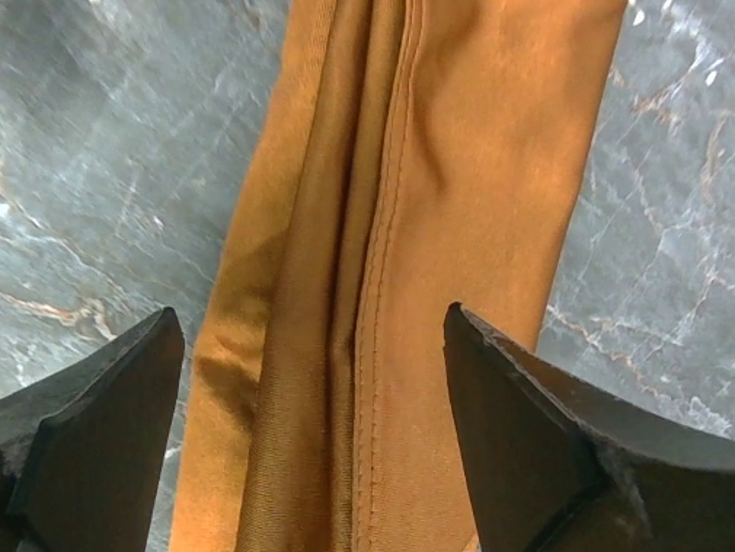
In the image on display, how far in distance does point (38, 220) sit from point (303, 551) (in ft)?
0.365

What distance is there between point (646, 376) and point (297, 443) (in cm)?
12.2

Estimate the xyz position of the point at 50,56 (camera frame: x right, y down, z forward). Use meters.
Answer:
(-0.079, -0.054, 0.148)

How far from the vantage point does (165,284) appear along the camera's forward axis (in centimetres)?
16.8

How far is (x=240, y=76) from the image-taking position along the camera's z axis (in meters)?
0.161

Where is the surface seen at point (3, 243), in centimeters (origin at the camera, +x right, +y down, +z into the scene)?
(-9.4, -0.8, 15.4)

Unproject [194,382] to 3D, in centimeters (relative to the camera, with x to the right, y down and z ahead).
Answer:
(-4.8, 2.9, 17.1)

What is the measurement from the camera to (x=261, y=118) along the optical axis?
0.165m

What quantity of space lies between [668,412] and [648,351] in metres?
0.025

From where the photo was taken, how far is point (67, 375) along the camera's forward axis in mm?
100

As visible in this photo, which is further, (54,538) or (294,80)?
(294,80)

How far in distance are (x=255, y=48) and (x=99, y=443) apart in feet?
0.359

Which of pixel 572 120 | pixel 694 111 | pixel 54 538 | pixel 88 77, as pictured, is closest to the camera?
pixel 54 538

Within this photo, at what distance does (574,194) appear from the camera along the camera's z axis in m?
0.186

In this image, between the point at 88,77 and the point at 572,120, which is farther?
the point at 572,120

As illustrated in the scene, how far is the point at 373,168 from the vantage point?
160mm

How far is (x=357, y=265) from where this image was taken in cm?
16.3

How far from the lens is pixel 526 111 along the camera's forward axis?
0.565 ft

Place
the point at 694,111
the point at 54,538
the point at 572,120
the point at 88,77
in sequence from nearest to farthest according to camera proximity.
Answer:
the point at 54,538, the point at 88,77, the point at 572,120, the point at 694,111

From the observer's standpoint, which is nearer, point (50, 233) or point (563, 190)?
point (50, 233)

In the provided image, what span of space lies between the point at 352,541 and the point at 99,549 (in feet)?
0.290

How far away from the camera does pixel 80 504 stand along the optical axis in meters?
0.085

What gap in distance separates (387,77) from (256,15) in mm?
38
